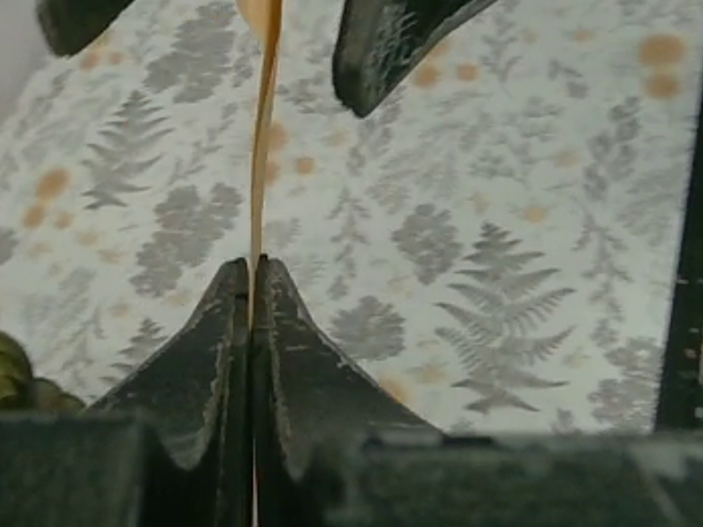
1. What is the distance between the camera and the point at column 543, row 234? Roughly is fine.
25in.
2. Checking: how far is the point at column 260, row 294 from the point at column 543, row 234? Roughly is fine.
21in.
3. Tell me the distance from the viewpoint to the point at column 150, row 108. Roughly is fine.
32in.
